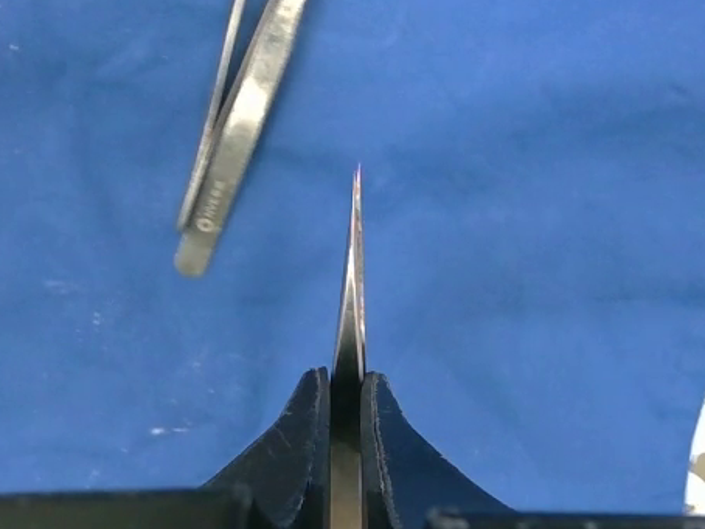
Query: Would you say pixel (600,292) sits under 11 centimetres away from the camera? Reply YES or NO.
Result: NO
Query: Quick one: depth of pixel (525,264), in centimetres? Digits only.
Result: 21.3
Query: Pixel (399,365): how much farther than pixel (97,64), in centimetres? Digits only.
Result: 4.7
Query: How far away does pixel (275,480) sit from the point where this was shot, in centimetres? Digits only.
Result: 8.1
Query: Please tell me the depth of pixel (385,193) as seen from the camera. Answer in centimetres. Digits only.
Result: 19.9
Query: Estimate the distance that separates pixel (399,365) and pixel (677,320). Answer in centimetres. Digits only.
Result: 10.5
